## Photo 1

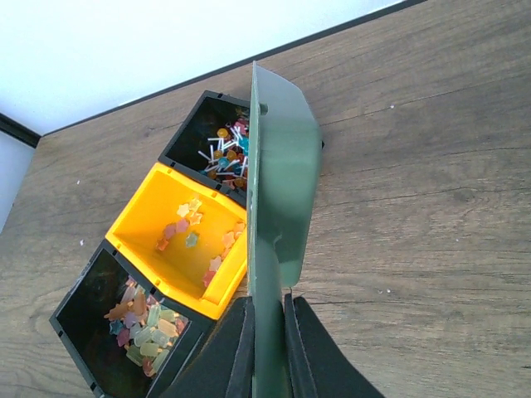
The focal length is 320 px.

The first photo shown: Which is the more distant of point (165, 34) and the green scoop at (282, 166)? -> point (165, 34)
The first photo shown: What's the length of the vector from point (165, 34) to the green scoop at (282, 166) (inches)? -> 21.7
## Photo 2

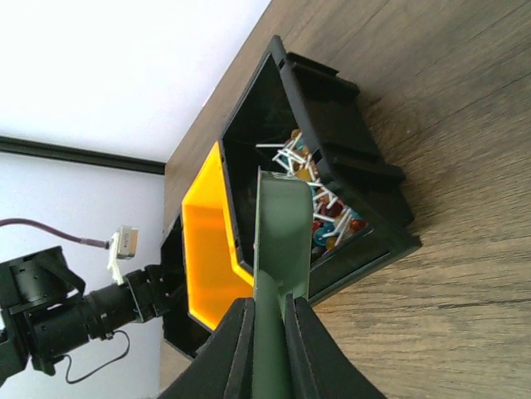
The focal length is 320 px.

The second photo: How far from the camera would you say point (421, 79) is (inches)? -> 8.8
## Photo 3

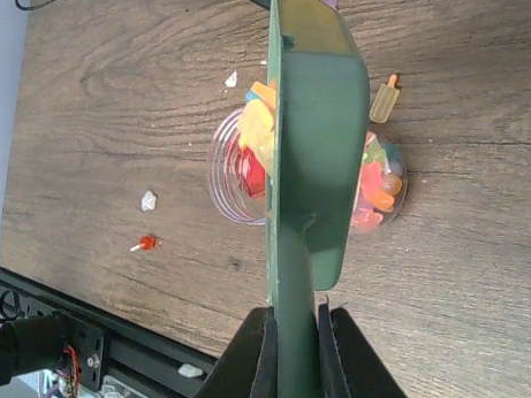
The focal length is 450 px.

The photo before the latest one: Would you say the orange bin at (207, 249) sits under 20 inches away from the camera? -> yes
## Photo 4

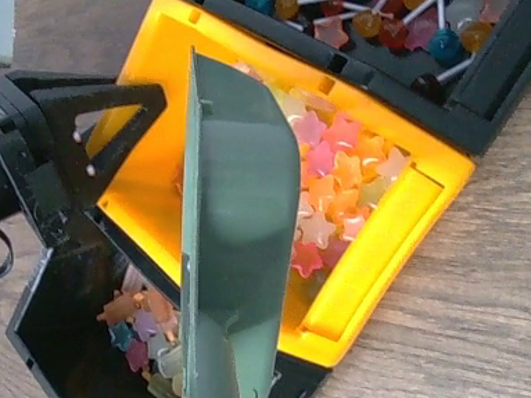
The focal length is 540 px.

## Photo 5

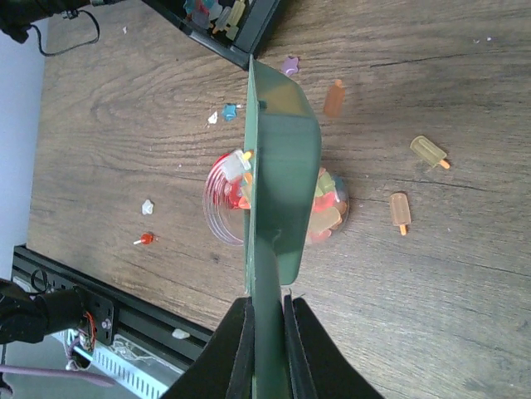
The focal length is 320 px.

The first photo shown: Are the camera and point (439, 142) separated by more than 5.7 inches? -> yes
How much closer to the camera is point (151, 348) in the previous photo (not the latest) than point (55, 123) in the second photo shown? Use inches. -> 14.0
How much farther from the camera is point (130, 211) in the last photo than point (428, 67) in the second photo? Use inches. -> 10.6
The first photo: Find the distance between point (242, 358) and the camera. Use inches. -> 2.4
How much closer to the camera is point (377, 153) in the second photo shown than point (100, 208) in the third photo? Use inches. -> 13.8
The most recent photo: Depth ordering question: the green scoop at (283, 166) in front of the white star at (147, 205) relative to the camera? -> yes
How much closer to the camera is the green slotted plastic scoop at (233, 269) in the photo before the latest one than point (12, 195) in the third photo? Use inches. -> 24.2
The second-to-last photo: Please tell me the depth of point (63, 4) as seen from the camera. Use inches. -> 18.5
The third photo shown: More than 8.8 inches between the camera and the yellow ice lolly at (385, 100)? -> yes
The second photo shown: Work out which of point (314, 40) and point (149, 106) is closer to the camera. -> point (314, 40)
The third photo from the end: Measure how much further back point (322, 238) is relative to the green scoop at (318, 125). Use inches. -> 1.0
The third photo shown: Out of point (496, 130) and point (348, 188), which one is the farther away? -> point (496, 130)
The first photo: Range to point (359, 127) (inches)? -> 16.2
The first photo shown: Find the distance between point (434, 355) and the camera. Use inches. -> 11.1
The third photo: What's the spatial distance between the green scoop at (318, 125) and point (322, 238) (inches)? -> 1.5
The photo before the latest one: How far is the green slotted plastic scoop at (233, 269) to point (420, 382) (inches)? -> 7.9
